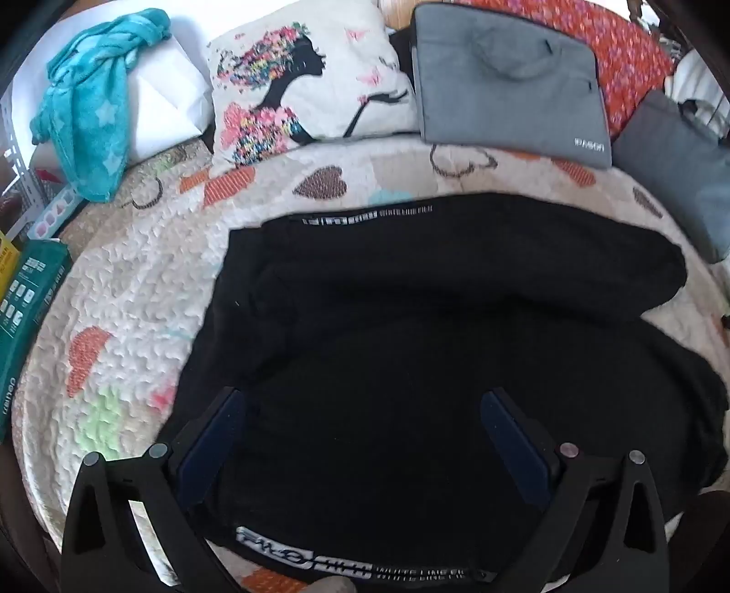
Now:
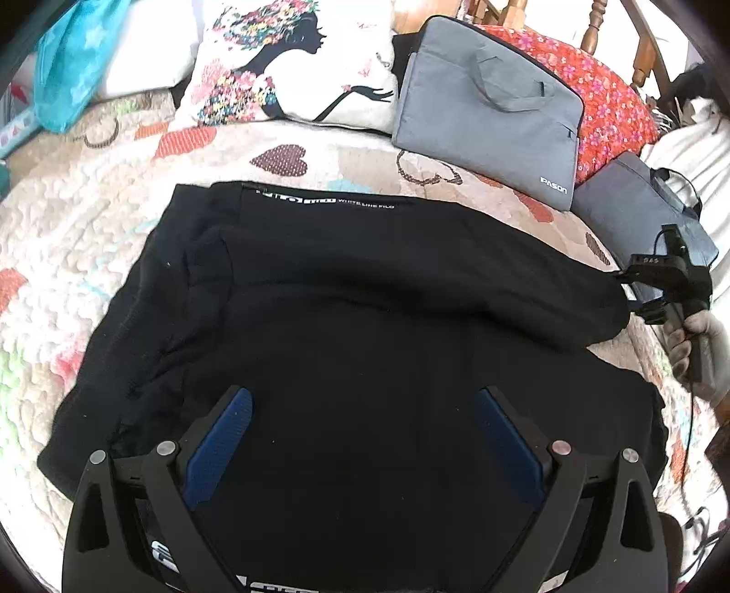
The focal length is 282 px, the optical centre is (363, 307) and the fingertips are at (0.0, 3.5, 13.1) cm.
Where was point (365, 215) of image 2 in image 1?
[405, 223]
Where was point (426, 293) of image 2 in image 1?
[464, 291]
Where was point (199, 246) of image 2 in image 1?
[260, 285]
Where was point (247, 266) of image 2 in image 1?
[304, 295]
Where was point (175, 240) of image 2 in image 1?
[239, 282]
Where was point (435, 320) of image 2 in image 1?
[478, 319]
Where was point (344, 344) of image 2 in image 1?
[396, 350]
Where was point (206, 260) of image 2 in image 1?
[268, 296]
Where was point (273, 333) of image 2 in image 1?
[332, 349]
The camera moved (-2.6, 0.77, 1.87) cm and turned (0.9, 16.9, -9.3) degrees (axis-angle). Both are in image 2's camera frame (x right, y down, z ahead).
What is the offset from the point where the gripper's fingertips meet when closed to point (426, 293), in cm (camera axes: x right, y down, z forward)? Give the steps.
Same point in image 1: (464, 291)
Lens distortion: too large to triangulate
Estimated depth ≈ 16.6 cm
Right of the camera = (x − centre x) × depth / focal length = (426 − 363) × 16.6 / 282 = 3.7 cm
Down from the camera = (y − centre y) × depth / focal length = (293 − 307) × 16.6 / 282 = -0.8 cm
Offset = (right, down, depth) − fingertips = (3.7, -0.8, 16.6) − (0.0, 3.5, 13.1) = (3.7, -4.3, 3.5) cm
If I closed now, would that point be between the fingertips? no
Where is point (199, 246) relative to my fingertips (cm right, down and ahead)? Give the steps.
Same point in image 1: (260, 285)
Lens distortion: too large to triangulate
Estimated depth ≈ 15.5 cm
Right of the camera ≈ -10.5 cm
Down from the camera ≈ -3.9 cm
Offset = (right, down, depth) − fingertips = (-10.5, -3.9, 15.5) − (0.0, 3.5, 13.1) = (-10.5, -7.4, 2.4) cm
If I closed now, would that point be between the fingertips? no
